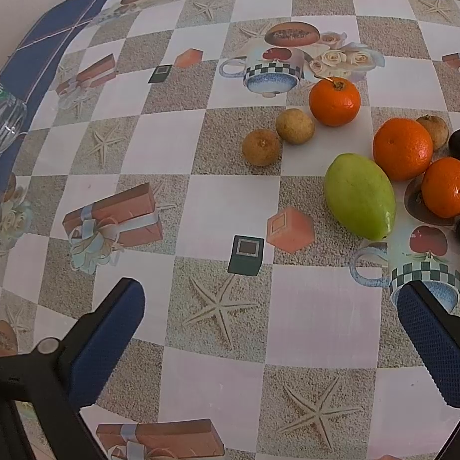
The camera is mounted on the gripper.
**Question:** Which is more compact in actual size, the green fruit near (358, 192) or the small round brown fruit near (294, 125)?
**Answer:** the small round brown fruit

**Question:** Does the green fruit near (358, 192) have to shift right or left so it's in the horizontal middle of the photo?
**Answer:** left

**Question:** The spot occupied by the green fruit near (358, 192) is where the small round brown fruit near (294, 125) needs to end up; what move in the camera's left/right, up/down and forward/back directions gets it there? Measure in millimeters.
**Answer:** right by 31 millimetres, down by 45 millimetres, back by 40 millimetres

